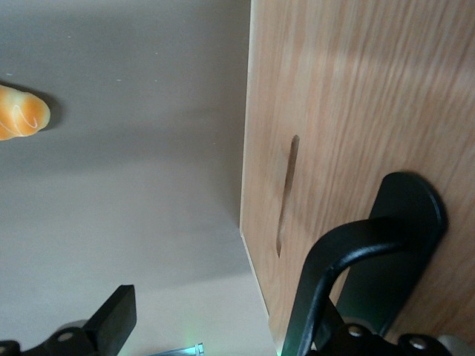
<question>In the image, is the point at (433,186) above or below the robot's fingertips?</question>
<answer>above</answer>
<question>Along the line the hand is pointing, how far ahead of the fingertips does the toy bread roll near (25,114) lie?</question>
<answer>127 mm</answer>
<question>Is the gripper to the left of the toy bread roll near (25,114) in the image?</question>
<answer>no</answer>
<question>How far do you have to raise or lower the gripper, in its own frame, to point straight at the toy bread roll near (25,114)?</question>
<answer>97 mm up</answer>
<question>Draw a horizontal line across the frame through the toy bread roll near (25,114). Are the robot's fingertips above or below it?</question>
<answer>below</answer>
